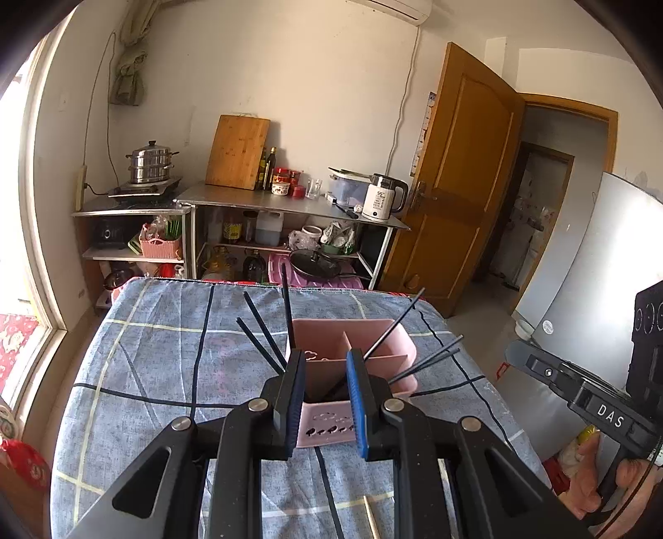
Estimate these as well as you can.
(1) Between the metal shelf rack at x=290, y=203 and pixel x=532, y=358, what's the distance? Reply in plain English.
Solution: From the metal shelf rack at x=290, y=203 to pixel x=532, y=358 it is 1.28 meters.
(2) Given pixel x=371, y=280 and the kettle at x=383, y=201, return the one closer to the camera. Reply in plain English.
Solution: Checking pixel x=371, y=280 against the kettle at x=383, y=201, the one with less depth is the kettle at x=383, y=201.
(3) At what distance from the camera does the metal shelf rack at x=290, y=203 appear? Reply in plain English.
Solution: The metal shelf rack at x=290, y=203 has a depth from the camera of 1.26 meters.
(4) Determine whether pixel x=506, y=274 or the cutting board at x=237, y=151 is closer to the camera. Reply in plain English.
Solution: Looking at pixel x=506, y=274 and the cutting board at x=237, y=151, what sits nearer the lens is the cutting board at x=237, y=151.
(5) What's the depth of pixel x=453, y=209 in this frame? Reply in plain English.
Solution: From the lens, pixel x=453, y=209 is about 1.43 meters away.
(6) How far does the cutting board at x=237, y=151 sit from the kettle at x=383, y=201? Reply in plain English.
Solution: The distance separating the kettle at x=383, y=201 and the cutting board at x=237, y=151 is roughly 0.88 meters.
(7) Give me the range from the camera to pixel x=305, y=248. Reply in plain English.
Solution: The camera is separated from pixel x=305, y=248 by 1.52 meters.
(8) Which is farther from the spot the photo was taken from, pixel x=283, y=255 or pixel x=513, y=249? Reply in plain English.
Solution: As for pixel x=283, y=255 and pixel x=513, y=249, the farther away is pixel x=513, y=249.
